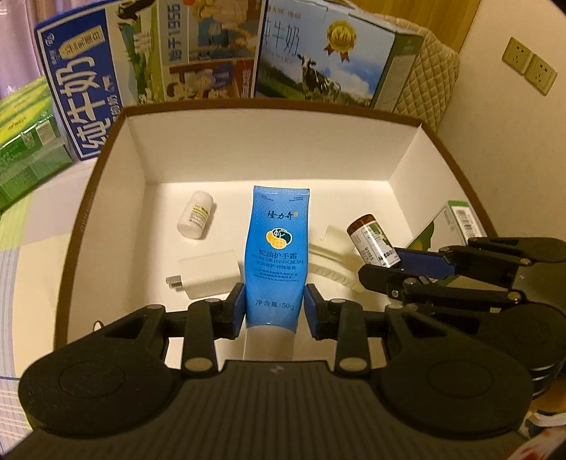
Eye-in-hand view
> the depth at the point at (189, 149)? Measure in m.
0.268 m
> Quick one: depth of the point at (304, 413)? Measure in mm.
45 mm
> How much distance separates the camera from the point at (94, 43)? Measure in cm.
18.6 cm
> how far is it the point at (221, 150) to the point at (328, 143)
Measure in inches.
4.8 in
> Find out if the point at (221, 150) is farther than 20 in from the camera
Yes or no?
no
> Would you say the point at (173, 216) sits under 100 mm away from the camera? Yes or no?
no
